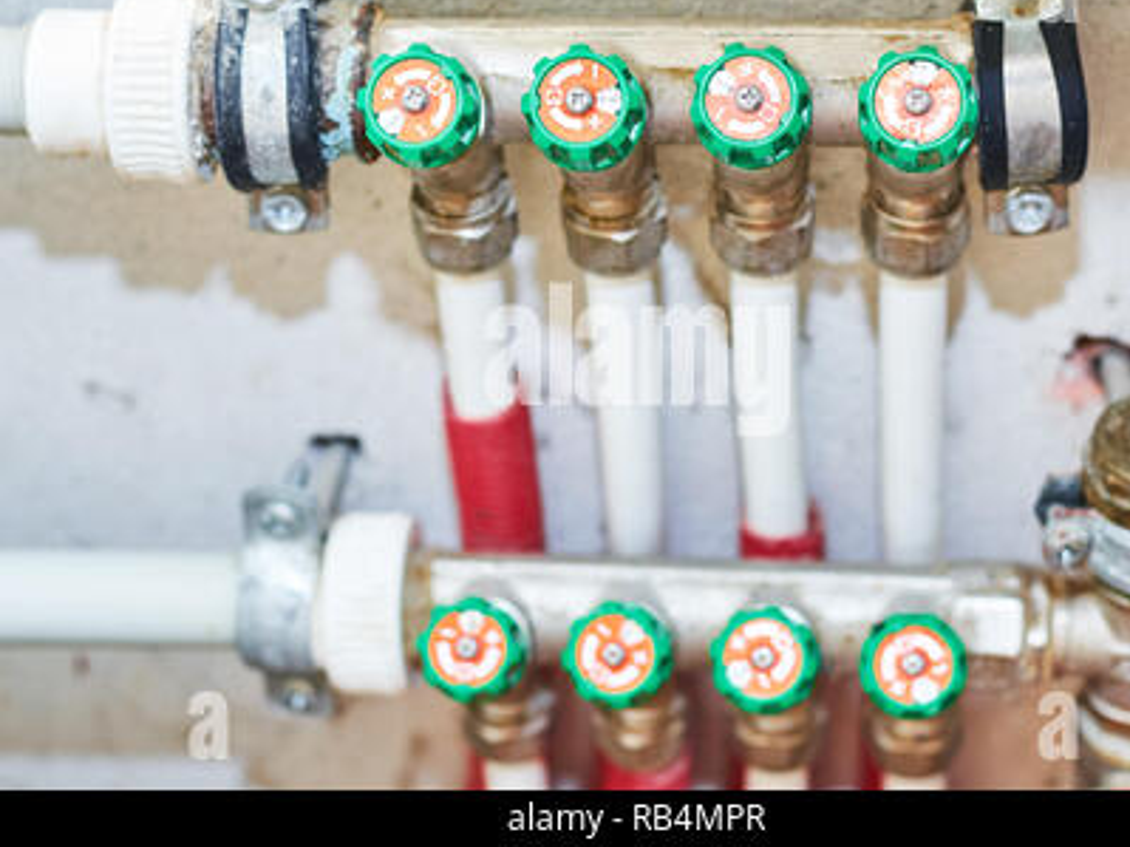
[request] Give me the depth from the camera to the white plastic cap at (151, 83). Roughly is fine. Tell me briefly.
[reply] 57 cm or so.
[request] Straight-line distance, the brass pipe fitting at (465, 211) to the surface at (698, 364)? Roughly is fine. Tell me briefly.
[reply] About 9 cm.
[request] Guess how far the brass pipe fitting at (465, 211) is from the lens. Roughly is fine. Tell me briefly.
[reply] About 59 cm from the camera.
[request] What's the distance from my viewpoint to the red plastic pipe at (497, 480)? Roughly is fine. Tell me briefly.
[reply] It's roughly 65 cm from the lens.
